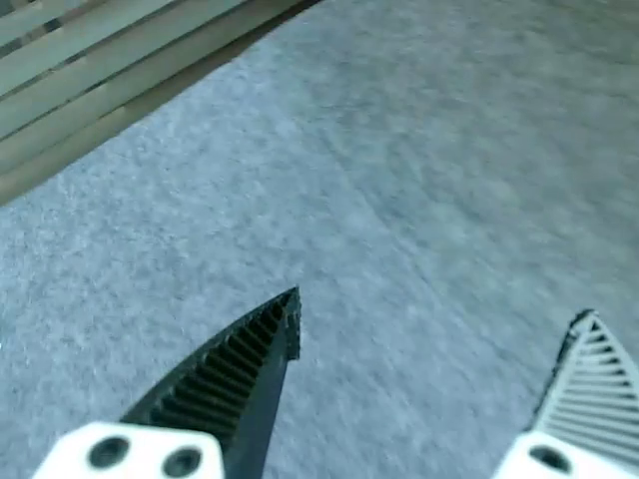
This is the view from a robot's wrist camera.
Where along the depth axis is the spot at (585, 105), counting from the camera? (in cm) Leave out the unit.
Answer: 23.5
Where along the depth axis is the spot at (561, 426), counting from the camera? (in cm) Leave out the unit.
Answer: 8.0
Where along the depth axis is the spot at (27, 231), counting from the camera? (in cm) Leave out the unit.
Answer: 23.6
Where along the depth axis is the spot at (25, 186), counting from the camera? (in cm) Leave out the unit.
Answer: 26.4
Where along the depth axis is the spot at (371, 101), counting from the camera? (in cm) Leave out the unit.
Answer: 25.0
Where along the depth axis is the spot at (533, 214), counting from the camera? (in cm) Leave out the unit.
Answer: 21.5
